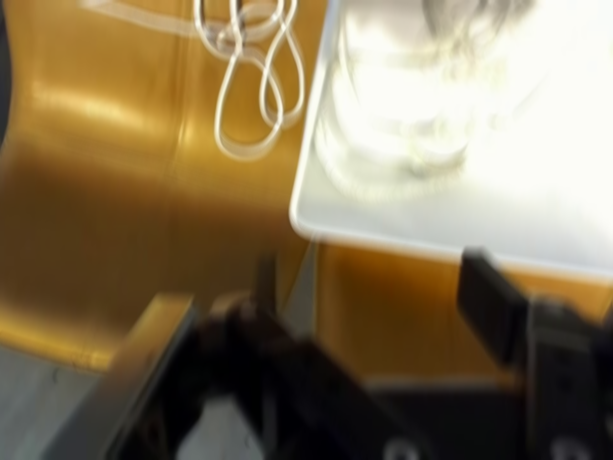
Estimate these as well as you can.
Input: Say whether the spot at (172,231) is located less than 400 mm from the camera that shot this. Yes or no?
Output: No.
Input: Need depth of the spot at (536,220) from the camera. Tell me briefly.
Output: Around 546 mm.
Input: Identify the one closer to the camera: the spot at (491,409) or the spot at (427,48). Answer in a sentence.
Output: The spot at (491,409) is closer.
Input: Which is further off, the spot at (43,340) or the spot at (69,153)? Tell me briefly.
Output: The spot at (69,153), I'd say.
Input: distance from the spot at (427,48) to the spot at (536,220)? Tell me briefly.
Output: Looks like 231 mm.
